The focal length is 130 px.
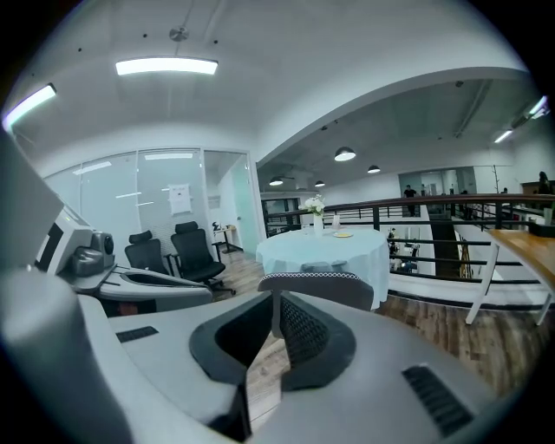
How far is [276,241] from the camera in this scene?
1107 millimetres

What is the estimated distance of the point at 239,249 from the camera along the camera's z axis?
13.301 feet

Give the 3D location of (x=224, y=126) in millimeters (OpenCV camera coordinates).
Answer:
(-1083, -2023, 2161)

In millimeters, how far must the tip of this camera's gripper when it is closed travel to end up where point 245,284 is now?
2052

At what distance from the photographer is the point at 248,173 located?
8.546ft

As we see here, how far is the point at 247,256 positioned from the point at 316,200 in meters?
2.756

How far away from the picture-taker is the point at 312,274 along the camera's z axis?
12.87 inches

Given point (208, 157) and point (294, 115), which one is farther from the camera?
point (208, 157)

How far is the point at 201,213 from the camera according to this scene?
202.9 cm

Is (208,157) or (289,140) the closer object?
(289,140)

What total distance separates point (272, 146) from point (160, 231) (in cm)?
235.5

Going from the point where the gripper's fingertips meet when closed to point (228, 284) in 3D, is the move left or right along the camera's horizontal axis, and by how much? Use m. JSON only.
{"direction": "left", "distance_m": 0.791}

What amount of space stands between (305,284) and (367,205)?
1.358 meters

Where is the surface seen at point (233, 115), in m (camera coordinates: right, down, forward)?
(-0.945, -2.374, 2.244)

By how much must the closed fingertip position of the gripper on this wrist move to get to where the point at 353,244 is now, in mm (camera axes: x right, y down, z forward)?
(468, 58, 621)

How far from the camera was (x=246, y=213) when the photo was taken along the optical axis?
2.967m

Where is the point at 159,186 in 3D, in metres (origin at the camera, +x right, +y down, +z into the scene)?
(-1.847, -0.613, 1.596)

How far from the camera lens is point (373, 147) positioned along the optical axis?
405.5 cm

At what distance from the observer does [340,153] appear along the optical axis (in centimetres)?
273.0

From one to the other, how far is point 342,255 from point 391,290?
1.123 m

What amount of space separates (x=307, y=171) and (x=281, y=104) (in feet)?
13.591

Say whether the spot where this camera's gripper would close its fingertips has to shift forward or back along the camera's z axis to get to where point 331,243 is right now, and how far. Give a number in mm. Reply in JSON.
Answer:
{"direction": "forward", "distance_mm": 715}

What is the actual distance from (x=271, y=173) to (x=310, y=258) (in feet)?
17.672

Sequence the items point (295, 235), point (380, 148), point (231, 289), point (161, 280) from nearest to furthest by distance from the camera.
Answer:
point (161, 280) < point (295, 235) < point (231, 289) < point (380, 148)

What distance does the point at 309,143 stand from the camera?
13.670ft

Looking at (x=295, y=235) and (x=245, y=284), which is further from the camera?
(x=245, y=284)

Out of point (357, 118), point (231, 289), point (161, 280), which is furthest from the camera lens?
point (357, 118)
